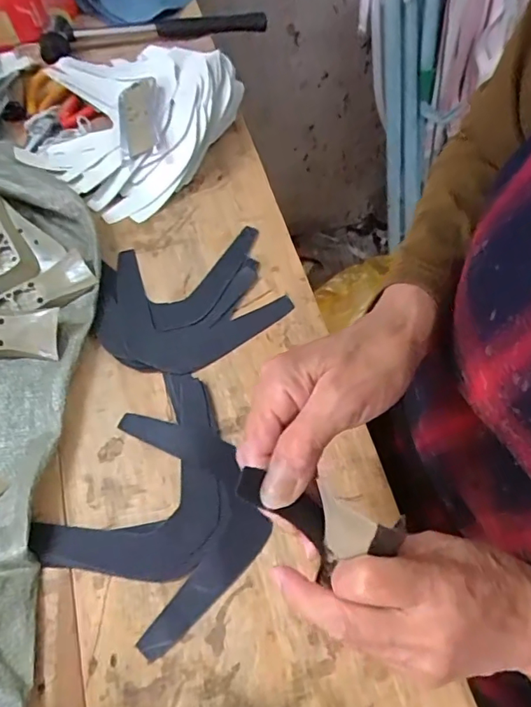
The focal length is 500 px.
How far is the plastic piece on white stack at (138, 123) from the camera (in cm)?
53.4
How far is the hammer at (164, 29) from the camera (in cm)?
63.5
